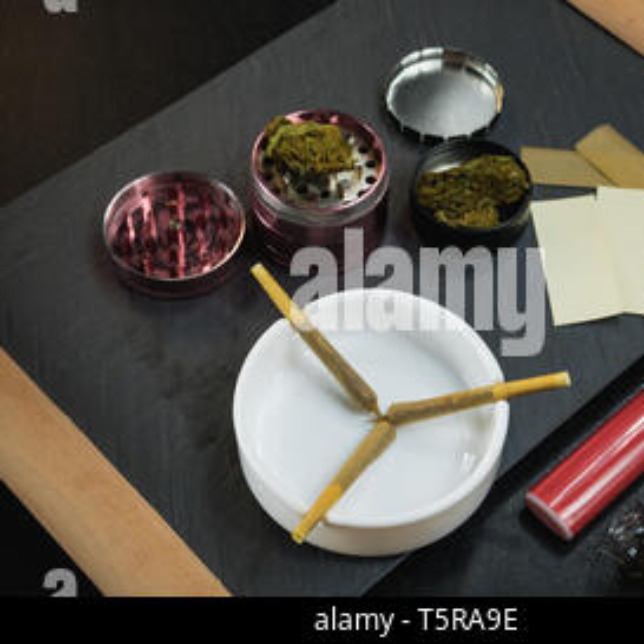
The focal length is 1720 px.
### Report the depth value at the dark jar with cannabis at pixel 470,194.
31.1 inches

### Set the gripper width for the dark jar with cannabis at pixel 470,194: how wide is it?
2.1 inches

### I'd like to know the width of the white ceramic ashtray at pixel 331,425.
4.6 inches

